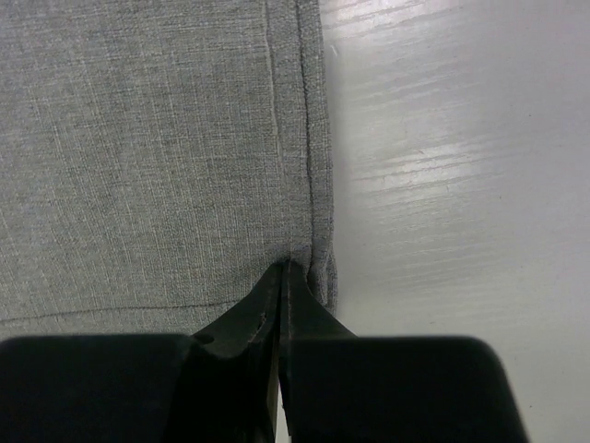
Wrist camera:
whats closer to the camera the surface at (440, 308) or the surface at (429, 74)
surface at (429, 74)
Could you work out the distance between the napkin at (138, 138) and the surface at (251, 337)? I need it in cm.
9.0
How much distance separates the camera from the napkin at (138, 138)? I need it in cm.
13.0
